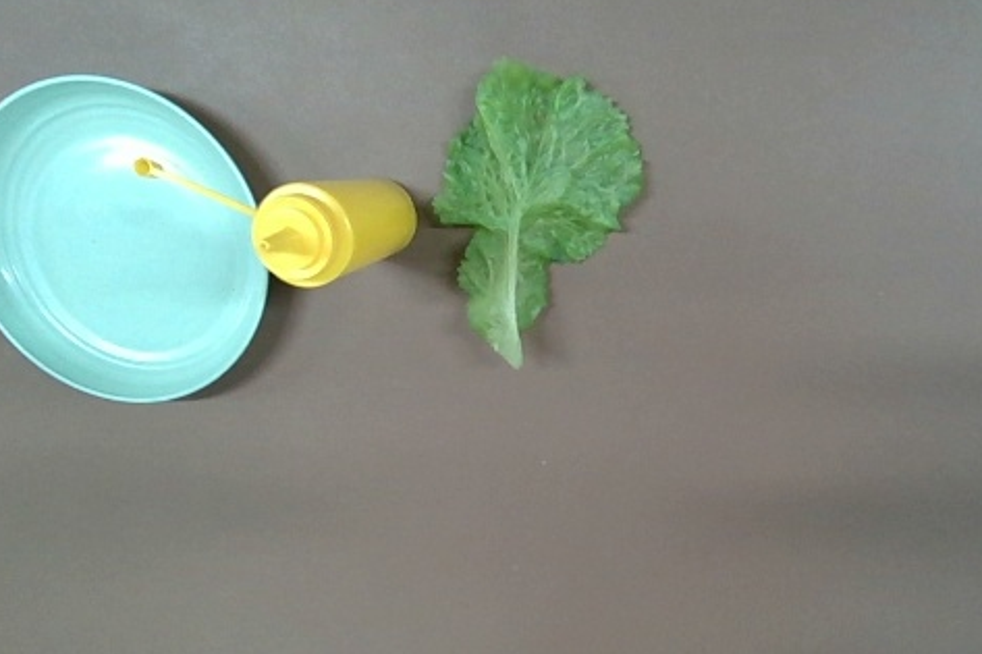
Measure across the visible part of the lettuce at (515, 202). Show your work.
Real span: about 13.7 cm
Endpoints: (459, 279), (596, 92)
Span in pixels = sqrt((596 - 459)^2 + (279 - 92)^2) = 232 px
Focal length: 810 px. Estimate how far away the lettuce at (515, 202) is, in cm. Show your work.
Distance from the camera = focal length * real span / span in pixels = 810 * 13.7 / 232 = 47.8 cm
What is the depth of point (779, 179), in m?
0.485
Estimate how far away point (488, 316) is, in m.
0.484
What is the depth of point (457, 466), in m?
0.557
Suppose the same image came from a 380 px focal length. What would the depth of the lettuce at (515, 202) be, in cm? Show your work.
Distance from the camera = focal length * real span / span in pixels = 380 * 13.7 / 232 = 22.4 cm
